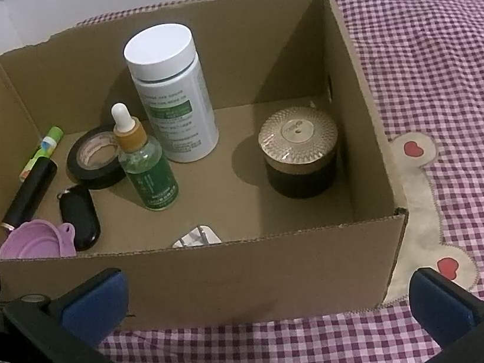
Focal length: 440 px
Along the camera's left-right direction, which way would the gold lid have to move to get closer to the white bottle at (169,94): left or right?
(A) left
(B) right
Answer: (A) left
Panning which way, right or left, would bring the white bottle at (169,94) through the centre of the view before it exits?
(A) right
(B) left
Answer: (B) left
